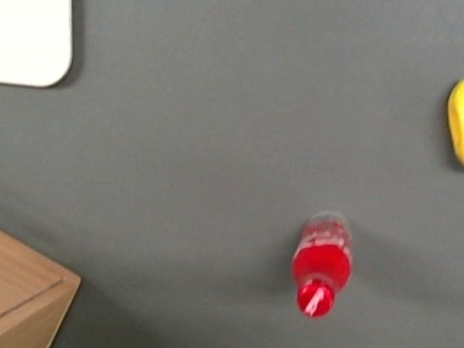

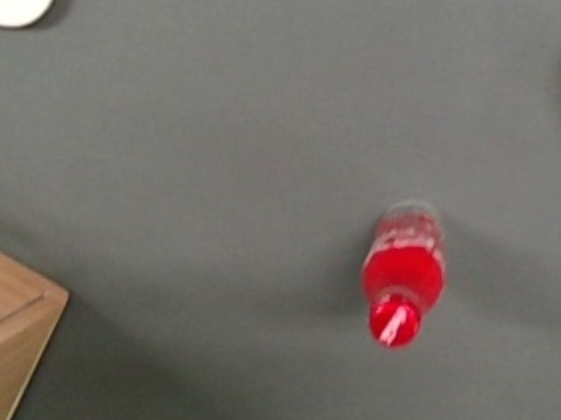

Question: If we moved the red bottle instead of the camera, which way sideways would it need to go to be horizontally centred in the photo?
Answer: left

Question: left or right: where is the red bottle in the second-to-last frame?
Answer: right

